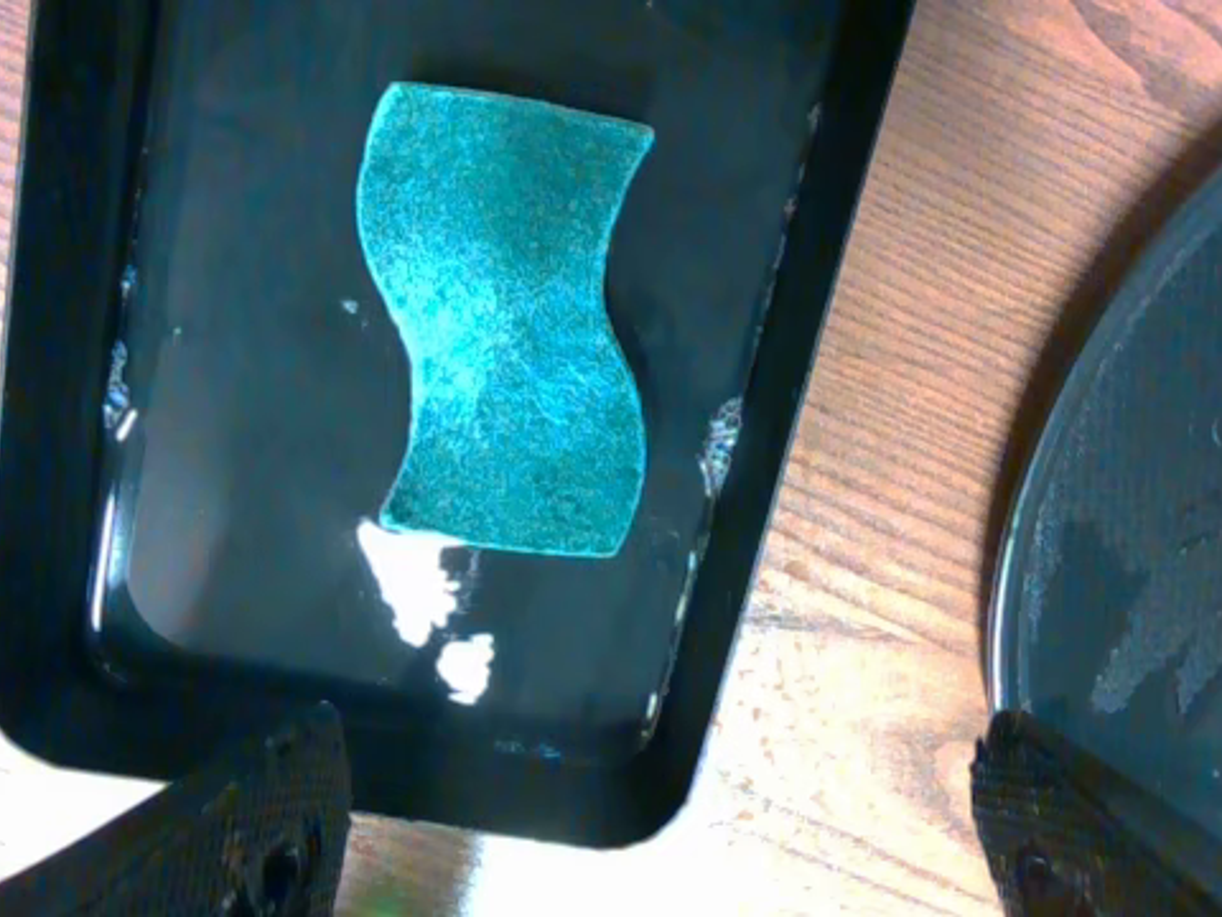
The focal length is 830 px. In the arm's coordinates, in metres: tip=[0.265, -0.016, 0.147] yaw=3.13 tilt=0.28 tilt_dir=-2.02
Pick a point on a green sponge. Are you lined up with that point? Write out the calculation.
Green sponge: at (495, 179)
Spot straight below the gripper: (601, 486)
Offset right in the picture ≈ -0.026 m
Offset up in the picture ≈ 0.079 m
Picture right, in the arm's axes = (cos(yaw), sin(yaw)) = (cos(3.13), sin(3.13)) = (-1.000, 0.012)
Picture up, in the arm's axes = (-sin(yaw), cos(yaw)) = (-0.012, -1.000)
Move = offset right × picture right + offset up × picture up = -0.026 × (-1.000, 0.012) + 0.079 × (-0.012, -1.000) = (0.025, -0.079) m
Target = tip + move = (0.265, -0.016) + (0.025, -0.079) = (0.290, -0.095) m
Distance to move = √(0.025² + (-0.079)²) = 0.083 m
Lined up (within 0.02 m)? 0.083 ≥ 0.02, so no
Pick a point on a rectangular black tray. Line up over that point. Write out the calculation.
Rectangular black tray: at (202, 100)
Spot straight below the gripper: (601, 486)
Offset right in the picture ≈ -0.102 m
Offset up in the picture ≈ 0.100 m
Picture right, in the arm's axes = (cos(yaw), sin(yaw)) = (cos(3.13), sin(3.13)) = (-1.000, 0.012)
Picture up, in the arm's axes = (-sin(yaw), cos(yaw)) = (-0.012, -1.000)
Move = offset right × picture right + offset up × picture up = -0.102 × (-1.000, 0.012) + 0.100 × (-0.012, -1.000) = (0.101, -0.101) m
Target = tip + move = (0.265, -0.016) + (0.101, -0.101) = (0.366, -0.117) m
Distance to move = √(0.101² + (-0.101)²) = 0.143 m
Already lined up (within 0.02 m)? 0.143 ≥ 0.02, so no
